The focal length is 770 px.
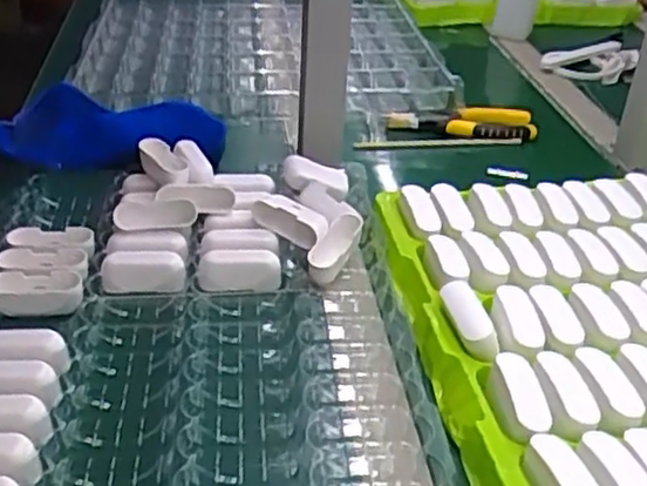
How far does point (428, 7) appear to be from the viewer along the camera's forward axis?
1.227 meters

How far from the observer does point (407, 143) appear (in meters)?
0.879

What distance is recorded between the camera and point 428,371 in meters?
0.537

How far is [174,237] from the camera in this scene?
622mm

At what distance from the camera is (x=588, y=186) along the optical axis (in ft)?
2.332

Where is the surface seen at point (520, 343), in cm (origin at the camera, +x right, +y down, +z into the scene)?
(13.5, 6.8, 53.0)

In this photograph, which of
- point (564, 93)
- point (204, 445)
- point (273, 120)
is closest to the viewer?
point (204, 445)

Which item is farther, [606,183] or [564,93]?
[564,93]

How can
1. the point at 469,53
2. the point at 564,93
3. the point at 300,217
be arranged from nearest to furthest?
the point at 300,217
the point at 564,93
the point at 469,53

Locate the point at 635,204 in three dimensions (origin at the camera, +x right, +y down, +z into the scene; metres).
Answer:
(0.274, -0.033, 0.683)

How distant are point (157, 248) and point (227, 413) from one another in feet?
0.559

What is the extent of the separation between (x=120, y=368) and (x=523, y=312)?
0.285 metres

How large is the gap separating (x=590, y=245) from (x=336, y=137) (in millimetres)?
383

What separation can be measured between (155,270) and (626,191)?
0.425 m

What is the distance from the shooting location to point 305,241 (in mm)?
623

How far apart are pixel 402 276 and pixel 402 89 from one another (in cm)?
36.4

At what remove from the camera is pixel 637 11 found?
1.231m

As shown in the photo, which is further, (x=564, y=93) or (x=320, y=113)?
(x=564, y=93)

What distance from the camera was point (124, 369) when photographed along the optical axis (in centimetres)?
52.3

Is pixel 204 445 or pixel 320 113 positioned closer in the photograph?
pixel 204 445

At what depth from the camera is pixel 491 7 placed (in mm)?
1209

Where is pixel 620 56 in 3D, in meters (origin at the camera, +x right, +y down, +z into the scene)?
(0.406, -0.254, 1.062)

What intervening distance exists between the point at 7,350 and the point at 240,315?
0.540ft
